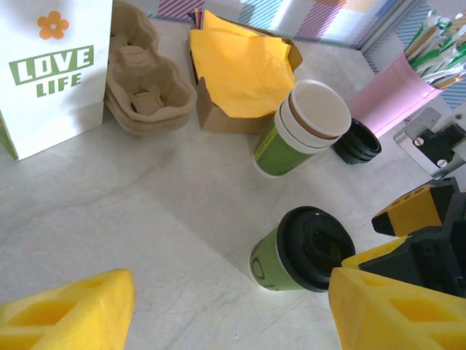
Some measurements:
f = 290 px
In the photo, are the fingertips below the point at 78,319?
Nope
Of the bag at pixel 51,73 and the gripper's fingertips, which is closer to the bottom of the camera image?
The gripper's fingertips
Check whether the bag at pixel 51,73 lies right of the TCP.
Nope
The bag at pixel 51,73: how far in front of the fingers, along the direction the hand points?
8.3 inches
